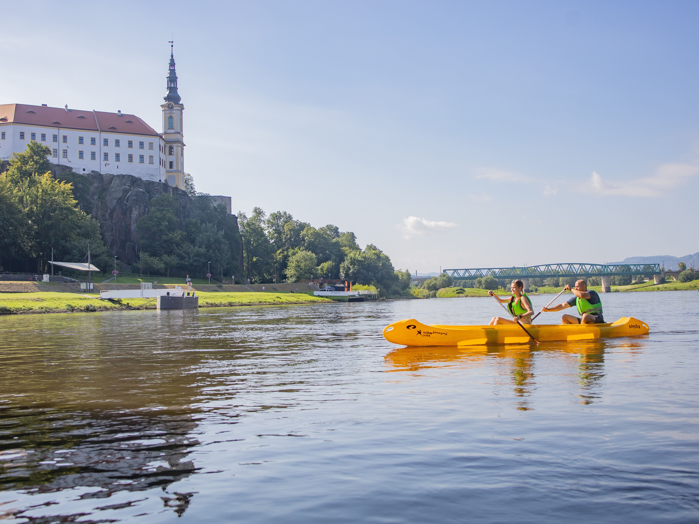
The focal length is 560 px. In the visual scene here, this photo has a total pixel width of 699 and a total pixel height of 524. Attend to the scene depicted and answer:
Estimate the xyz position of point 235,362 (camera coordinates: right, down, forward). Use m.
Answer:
(-3.31, 2.92, 16.25)

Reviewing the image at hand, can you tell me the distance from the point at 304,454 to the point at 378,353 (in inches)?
452

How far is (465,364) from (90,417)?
370 inches

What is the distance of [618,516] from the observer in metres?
5.08

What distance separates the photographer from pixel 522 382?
39.5 feet

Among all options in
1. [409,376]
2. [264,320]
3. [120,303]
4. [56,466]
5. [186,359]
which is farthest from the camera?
[120,303]

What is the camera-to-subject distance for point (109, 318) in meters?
42.5

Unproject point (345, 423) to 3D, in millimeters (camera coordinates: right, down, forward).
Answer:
(-67, 2444, 8508)

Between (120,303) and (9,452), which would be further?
(120,303)

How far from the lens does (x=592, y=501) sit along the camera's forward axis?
5397 millimetres

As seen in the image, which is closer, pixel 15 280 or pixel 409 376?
pixel 409 376

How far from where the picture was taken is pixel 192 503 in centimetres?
546

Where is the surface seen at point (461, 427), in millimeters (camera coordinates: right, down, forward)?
(1620, 2403, 8220)

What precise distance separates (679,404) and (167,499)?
854 cm

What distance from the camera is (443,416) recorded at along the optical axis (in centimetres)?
894

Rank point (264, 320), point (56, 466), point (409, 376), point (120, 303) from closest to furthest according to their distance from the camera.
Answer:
1. point (56, 466)
2. point (409, 376)
3. point (264, 320)
4. point (120, 303)

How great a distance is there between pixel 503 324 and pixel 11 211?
3156 inches

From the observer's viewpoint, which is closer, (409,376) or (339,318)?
(409,376)

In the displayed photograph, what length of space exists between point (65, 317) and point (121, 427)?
42.1 m

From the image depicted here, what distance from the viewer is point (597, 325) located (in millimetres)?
19908

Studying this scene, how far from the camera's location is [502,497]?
5.50 m

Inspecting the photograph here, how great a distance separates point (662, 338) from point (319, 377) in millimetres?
14766

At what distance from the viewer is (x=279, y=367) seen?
49.7 ft
